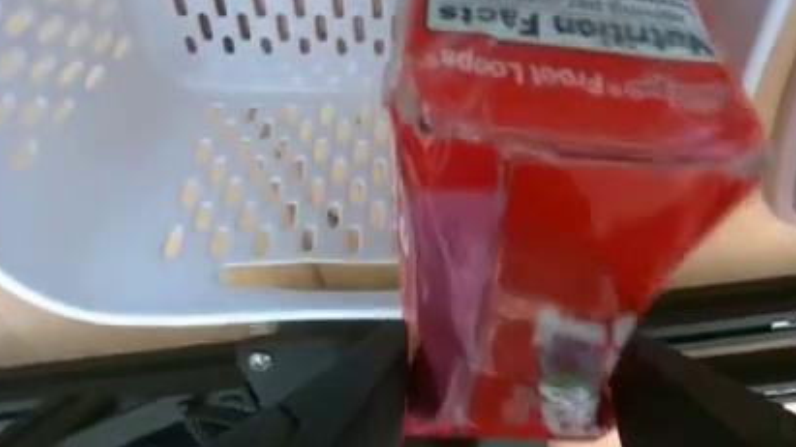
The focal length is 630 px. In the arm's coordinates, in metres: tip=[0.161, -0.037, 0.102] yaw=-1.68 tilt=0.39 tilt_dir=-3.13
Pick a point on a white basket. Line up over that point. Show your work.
White basket: at (121, 43)
Where the gripper would land: (523, 350)
Gap right in the picture ≈ -0.098 m
Gap up in the picture ≈ 0.012 m
Picture right, in the arm's axes = (cos(yaw), sin(yaw)) = (cos(-1.68), sin(-1.68)) = (-0.109, -0.994)
Picture up, in the arm's axes = (-sin(yaw), cos(yaw)) = (0.994, -0.109)
Move = gap right × picture right + gap up × picture up = -0.098 × (-0.109, -0.994) + 0.012 × (0.994, -0.109) = (0.023, 0.096) m
Goal = tip + move = (0.161, -0.037) + (0.023, 0.096) = (0.184, 0.059) m
Length of the move = √(0.023² + 0.096²) = 0.099 m
Lined up already (within 0.02 m)? 0.099 ≥ 0.02, so no
